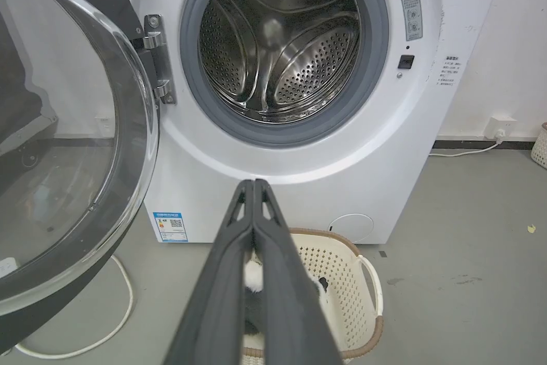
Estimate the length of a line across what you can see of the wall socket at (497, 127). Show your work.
True size ≈ 11.9 cm
Edge pixels: (485, 127), (515, 127)
Apparent size = 515 - 485 = 30 px
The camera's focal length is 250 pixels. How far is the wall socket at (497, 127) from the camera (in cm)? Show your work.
Depth = focal length × true size / apparent size = 250 × 11.9 / 30 = 99.2 cm
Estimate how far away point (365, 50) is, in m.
0.416
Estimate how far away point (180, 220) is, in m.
0.616
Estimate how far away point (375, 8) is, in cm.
36.9
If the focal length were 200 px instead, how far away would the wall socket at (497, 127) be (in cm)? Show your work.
Depth = focal length × true size / apparent size = 200 × 11.9 / 30 = 79.3 cm
